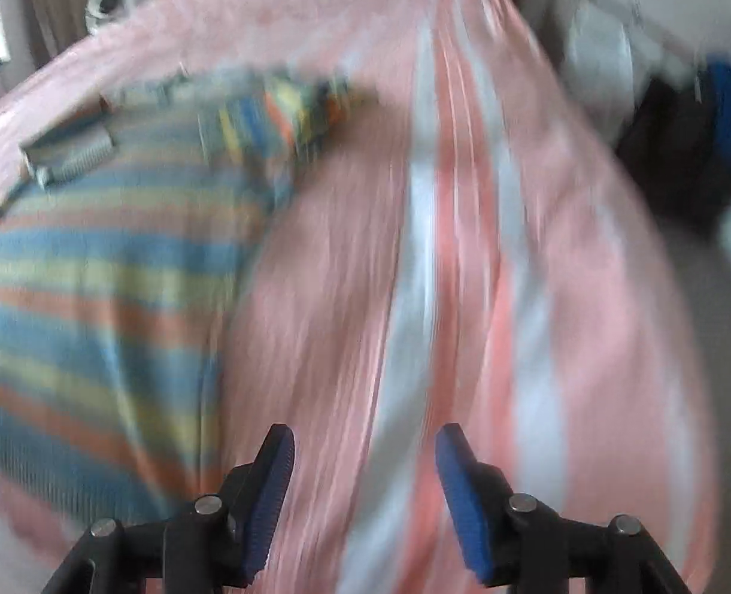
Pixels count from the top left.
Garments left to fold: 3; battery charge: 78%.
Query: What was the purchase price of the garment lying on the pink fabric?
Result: The price of the garment cannot be determined from the photo.
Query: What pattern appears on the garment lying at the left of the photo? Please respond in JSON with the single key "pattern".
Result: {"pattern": "stripes"}
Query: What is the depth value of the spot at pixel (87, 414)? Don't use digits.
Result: six inches
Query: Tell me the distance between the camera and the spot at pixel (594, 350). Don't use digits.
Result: eight inches
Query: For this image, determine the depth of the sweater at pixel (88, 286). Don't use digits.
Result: eight inches
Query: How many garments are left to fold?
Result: There are 3 garments left to fold.
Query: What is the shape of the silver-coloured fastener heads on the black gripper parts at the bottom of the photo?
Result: The fastener heads are round.
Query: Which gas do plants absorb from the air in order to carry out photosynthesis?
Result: Plants absorb carbon dioxide for photosynthesis.
